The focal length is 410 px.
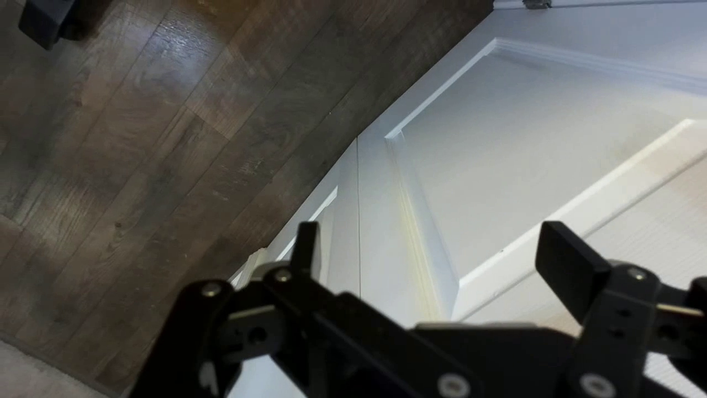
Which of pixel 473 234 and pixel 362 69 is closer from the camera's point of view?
pixel 473 234

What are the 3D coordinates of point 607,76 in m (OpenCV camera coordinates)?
(0.260, -0.128, 0.420)

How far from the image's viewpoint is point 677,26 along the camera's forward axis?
0.386m

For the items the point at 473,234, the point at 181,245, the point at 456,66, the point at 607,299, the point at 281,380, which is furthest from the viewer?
the point at 181,245

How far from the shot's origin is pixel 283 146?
3.790 feet

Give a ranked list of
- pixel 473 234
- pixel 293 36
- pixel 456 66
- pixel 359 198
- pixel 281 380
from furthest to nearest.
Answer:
1. pixel 293 36
2. pixel 456 66
3. pixel 359 198
4. pixel 281 380
5. pixel 473 234

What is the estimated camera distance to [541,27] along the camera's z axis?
2.187 ft

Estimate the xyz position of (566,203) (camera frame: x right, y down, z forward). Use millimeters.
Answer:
(172, 3, 331)

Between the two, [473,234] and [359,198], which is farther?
[359,198]

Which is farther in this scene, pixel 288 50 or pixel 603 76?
pixel 288 50

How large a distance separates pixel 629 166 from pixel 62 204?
1429 millimetres

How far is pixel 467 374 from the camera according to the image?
0.239 ft

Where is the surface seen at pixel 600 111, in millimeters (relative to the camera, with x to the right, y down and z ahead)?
(233, -85, 387)

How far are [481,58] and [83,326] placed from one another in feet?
4.995

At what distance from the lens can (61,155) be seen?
1164 mm

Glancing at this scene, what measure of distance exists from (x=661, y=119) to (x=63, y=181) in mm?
1411

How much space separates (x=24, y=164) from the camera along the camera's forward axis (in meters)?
1.175

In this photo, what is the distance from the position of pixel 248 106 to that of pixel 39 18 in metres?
0.496

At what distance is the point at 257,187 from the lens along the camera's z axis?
120.7 cm

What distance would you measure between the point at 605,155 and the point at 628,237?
0.098 m

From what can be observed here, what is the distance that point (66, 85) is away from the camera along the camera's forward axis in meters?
1.089

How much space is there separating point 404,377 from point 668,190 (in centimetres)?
28.5

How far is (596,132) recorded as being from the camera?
37.0cm
